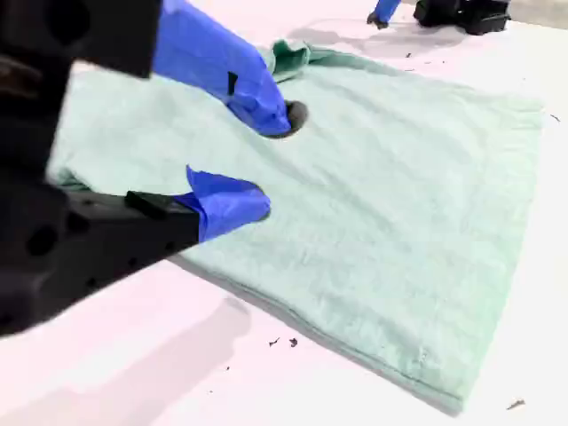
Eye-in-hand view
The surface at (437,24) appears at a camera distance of 50.8 cm.
